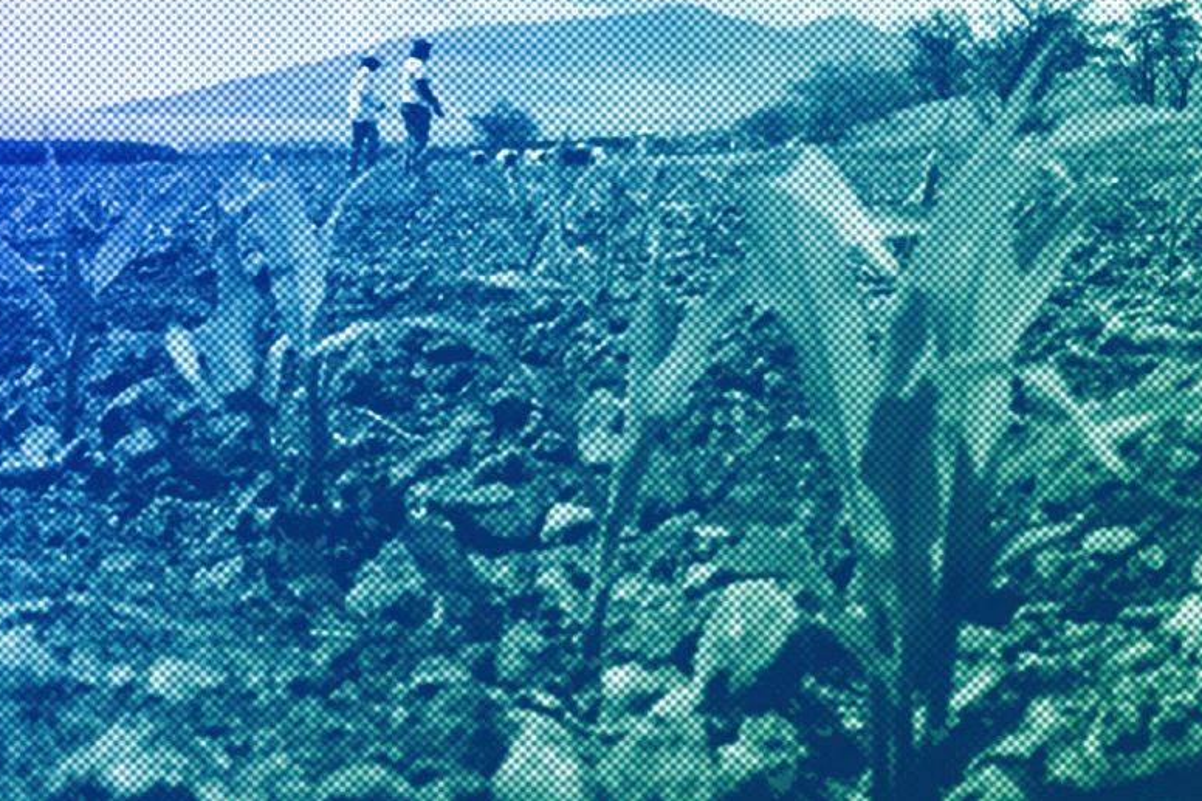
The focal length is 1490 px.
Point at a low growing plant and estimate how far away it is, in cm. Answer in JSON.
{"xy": [914, 400], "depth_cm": 59.1}
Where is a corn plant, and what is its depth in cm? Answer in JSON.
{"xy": [645, 409], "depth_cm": 74.7}
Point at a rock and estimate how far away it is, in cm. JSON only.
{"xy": [484, 512], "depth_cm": 101.4}
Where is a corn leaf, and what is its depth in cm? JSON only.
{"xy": [817, 301], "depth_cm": 64.1}
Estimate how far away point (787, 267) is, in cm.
64.0
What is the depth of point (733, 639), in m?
0.771
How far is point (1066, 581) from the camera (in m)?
0.845
